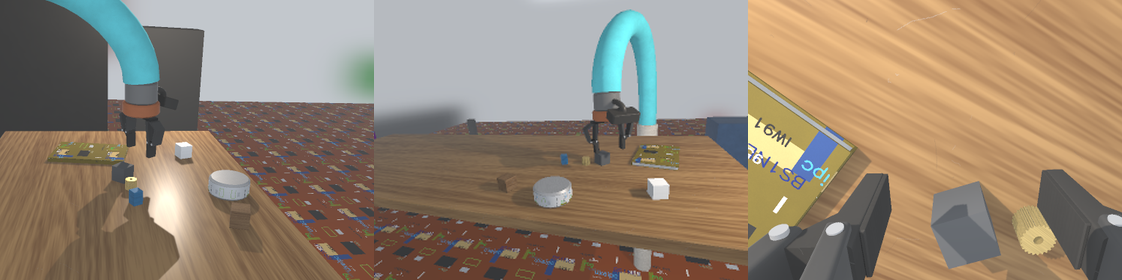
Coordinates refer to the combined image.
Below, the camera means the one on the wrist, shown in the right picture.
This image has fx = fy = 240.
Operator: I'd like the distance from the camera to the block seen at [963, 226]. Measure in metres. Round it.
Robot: roughly 0.14 metres
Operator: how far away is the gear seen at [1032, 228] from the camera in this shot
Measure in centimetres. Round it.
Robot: roughly 15 centimetres
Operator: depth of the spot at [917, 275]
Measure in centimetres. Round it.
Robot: roughly 20 centimetres
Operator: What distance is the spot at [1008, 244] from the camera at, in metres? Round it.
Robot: roughly 0.18 metres
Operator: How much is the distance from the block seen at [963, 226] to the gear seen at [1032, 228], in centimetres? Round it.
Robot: roughly 5 centimetres
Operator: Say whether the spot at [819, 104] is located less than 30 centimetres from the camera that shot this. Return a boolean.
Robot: true
